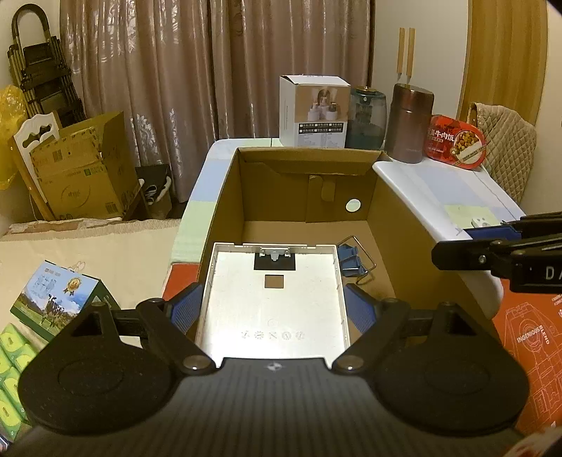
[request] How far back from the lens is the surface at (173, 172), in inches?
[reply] 65.6 in.
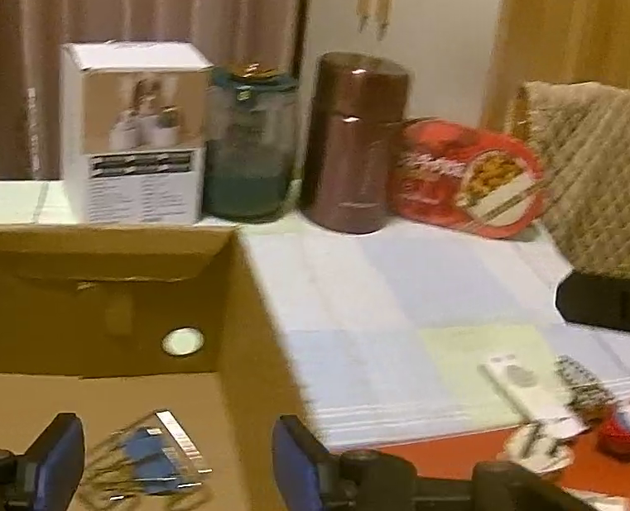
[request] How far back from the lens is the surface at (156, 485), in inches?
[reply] 14.2 in.
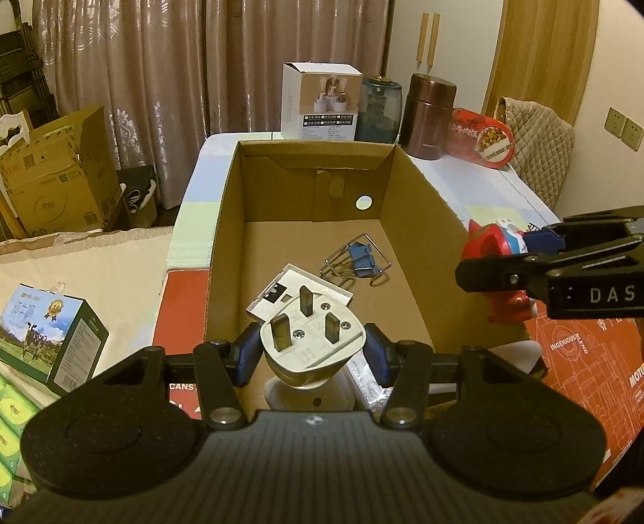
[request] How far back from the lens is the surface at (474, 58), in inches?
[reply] 26.7 in.
